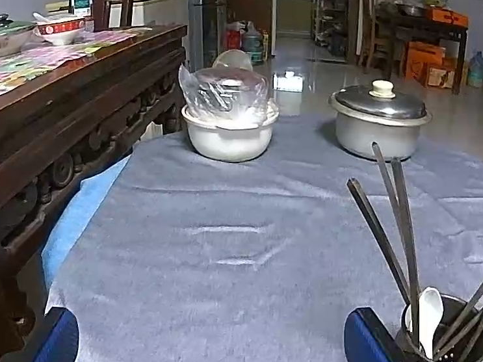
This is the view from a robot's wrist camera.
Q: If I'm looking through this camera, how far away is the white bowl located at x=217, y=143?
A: Approximately 70.8 centimetres.
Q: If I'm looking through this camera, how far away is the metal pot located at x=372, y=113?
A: Approximately 68.9 centimetres.
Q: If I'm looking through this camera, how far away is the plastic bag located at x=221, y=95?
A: Approximately 66.8 centimetres.
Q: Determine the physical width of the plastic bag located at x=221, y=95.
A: My estimate is 14.8 centimetres.
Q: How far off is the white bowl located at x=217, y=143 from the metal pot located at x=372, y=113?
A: About 29.9 centimetres.
